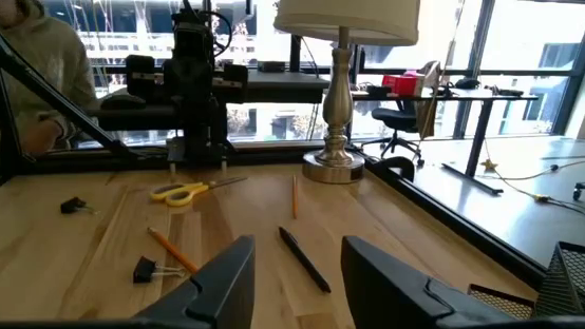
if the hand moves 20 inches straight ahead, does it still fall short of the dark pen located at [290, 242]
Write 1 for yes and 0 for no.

0

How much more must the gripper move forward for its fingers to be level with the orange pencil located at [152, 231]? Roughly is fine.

32 centimetres

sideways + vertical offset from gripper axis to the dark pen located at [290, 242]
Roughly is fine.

right: 1 centimetre, then down: 16 centimetres

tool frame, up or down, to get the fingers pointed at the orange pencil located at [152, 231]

down

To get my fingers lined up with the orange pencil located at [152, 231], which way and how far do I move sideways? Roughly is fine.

left: 17 centimetres

